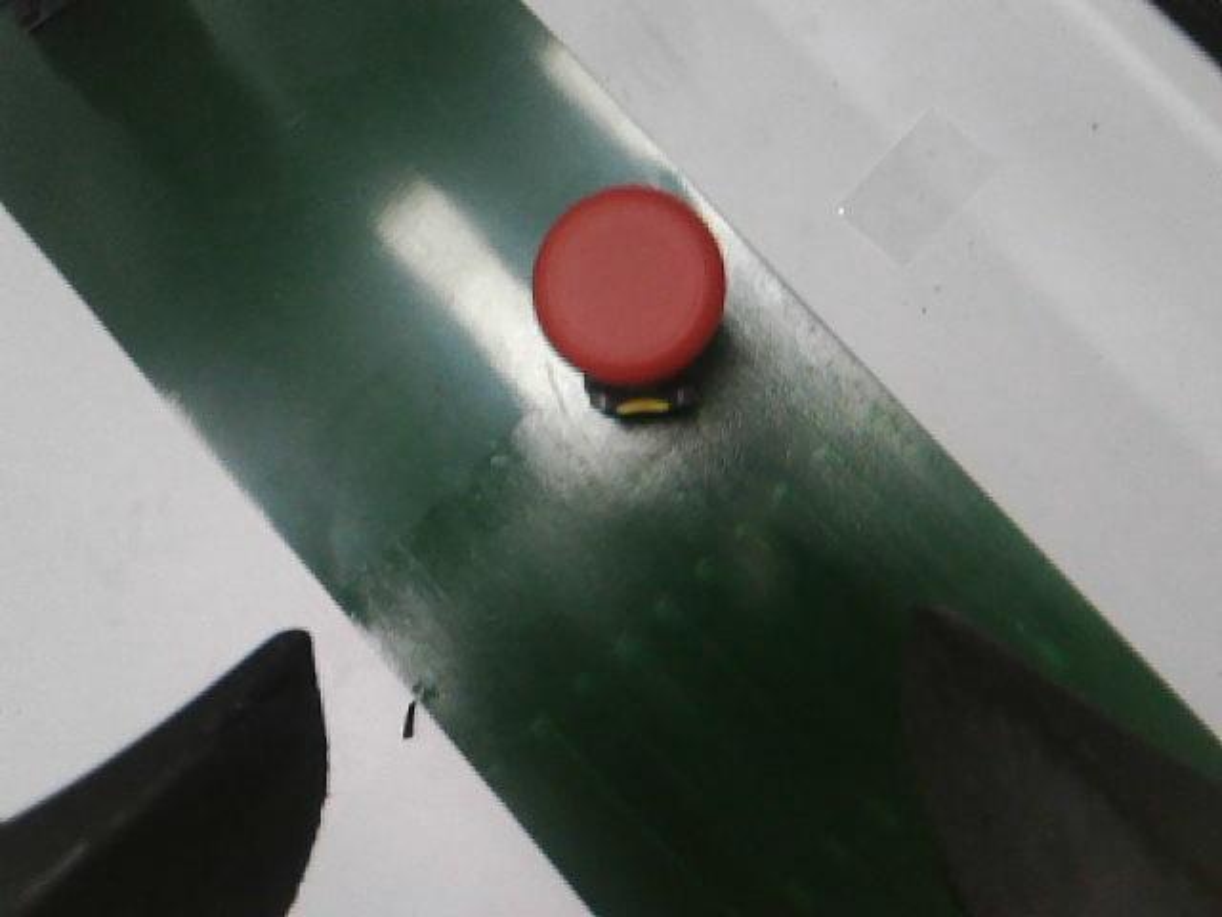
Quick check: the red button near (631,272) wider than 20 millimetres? yes
